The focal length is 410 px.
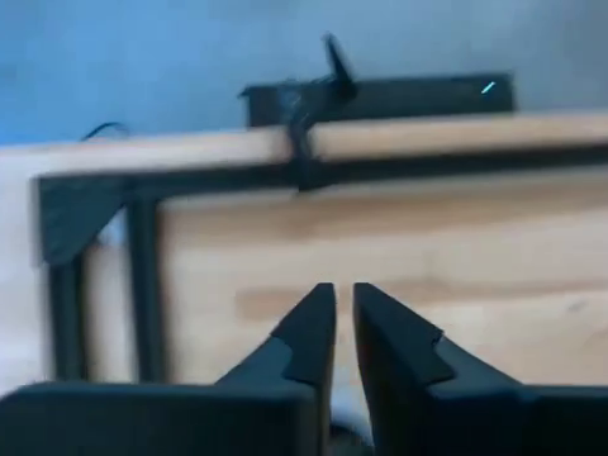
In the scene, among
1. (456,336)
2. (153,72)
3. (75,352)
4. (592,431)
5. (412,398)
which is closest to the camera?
(592,431)

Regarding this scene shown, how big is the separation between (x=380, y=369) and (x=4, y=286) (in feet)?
1.03

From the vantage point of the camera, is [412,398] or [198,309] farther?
[198,309]

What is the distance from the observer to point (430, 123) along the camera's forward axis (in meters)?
0.30

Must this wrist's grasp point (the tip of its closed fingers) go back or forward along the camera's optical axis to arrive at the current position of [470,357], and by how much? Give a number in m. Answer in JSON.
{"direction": "back", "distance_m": 0.044}

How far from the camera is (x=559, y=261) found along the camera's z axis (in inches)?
12.35

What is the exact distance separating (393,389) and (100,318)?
278mm

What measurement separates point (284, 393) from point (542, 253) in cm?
33.6

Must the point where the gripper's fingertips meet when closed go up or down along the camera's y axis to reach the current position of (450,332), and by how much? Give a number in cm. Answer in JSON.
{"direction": "down", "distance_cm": 5.9}

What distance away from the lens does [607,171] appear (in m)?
0.32

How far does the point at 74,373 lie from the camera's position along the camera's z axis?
282 mm

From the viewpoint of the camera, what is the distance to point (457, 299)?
1.015 feet

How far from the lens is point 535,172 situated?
1.033 ft

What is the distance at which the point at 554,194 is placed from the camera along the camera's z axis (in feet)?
1.03

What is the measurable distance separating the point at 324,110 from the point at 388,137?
5.1 centimetres

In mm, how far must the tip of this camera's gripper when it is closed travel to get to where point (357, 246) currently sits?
200

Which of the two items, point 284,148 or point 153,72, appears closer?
point 284,148

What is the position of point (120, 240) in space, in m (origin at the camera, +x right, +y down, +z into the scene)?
(-0.126, 0.008, 0.283)

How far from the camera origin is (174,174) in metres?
0.28

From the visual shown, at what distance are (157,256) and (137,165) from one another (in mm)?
66

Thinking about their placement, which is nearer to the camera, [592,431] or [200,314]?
[592,431]

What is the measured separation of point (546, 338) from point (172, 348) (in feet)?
0.93

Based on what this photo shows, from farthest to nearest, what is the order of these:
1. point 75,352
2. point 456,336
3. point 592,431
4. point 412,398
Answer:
point 456,336 > point 75,352 > point 412,398 > point 592,431

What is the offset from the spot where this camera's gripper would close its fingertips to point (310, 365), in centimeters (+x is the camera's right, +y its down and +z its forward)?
(-1.1, 0.1, -4.7)

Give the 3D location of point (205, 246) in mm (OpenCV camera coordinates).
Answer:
(-72, 13, 302)

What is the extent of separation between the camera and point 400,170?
0.990ft

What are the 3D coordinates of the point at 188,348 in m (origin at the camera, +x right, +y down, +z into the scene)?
(-0.084, 0.088, 0.300)
